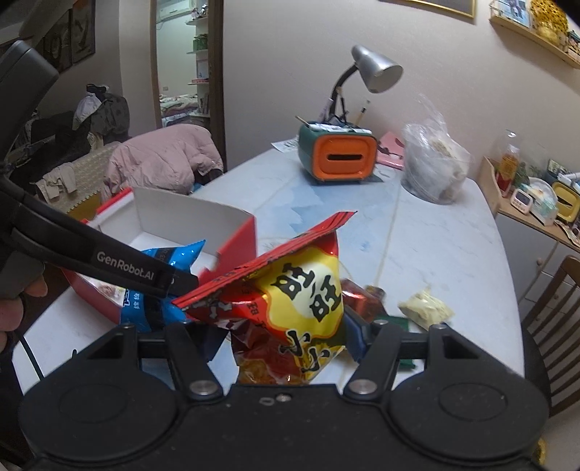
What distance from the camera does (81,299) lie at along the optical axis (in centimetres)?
36.5

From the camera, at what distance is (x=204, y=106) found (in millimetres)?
2801

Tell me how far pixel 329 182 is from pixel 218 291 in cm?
66.7

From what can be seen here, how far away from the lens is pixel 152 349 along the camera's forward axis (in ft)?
0.267

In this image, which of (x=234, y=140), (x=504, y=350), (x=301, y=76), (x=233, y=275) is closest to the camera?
(x=233, y=275)

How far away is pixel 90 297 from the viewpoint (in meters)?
0.324

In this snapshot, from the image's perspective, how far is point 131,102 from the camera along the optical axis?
159.7 cm

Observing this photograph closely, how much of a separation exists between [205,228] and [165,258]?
0.259 meters

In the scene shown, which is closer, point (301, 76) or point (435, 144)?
point (435, 144)

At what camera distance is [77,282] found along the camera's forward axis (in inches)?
12.55

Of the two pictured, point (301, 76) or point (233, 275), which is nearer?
point (233, 275)

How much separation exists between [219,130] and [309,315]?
2.981 meters

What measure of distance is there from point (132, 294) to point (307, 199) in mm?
515

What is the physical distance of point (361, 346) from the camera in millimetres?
97

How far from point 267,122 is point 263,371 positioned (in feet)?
4.167

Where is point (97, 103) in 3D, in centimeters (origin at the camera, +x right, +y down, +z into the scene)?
(-137.6, -105.2, 141.3)

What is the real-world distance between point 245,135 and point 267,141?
13.7 centimetres

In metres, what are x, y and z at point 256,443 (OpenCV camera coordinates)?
(-0.005, 0.037, 0.041)

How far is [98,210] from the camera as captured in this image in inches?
15.25

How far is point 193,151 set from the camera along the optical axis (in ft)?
3.572

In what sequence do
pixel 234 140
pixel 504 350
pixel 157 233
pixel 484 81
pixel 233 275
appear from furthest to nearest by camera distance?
pixel 234 140
pixel 484 81
pixel 157 233
pixel 504 350
pixel 233 275

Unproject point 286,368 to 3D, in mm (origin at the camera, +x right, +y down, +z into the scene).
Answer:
(1, 52, 107)

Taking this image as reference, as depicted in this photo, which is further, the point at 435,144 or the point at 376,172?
the point at 376,172
